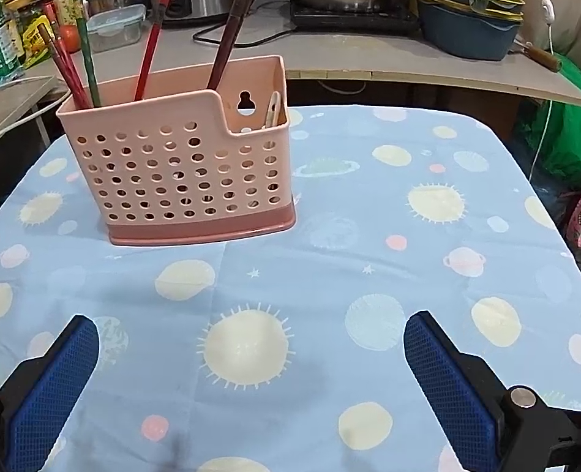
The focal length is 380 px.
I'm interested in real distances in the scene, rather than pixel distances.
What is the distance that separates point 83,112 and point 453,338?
1.079ft

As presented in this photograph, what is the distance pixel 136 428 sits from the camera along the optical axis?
0.727ft

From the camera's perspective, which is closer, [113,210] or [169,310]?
[169,310]

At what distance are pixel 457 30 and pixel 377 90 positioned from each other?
220mm

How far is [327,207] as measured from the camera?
37.1cm

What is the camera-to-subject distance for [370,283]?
304mm

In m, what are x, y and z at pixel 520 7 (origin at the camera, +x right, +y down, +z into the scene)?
(0.460, -0.427, 0.535)

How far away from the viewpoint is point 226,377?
0.252 metres

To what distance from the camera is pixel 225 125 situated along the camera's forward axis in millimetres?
269

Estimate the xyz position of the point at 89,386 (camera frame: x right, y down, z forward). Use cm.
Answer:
(-14.8, 11.7, 24.1)

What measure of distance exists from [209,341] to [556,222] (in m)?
1.065

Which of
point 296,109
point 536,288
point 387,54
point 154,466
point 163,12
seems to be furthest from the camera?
point 387,54

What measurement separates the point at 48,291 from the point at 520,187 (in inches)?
20.54

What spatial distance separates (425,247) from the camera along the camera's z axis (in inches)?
12.98

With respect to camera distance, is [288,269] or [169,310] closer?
[169,310]

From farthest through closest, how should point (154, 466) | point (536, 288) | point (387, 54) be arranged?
point (387, 54) > point (536, 288) > point (154, 466)

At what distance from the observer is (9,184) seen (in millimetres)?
588

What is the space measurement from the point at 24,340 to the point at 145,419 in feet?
0.461

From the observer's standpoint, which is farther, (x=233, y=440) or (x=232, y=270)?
(x=232, y=270)

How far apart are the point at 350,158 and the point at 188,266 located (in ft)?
0.739

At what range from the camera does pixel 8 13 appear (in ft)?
2.262

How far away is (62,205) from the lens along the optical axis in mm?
392

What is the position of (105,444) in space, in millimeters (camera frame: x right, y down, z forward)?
(-123, 147, 211)
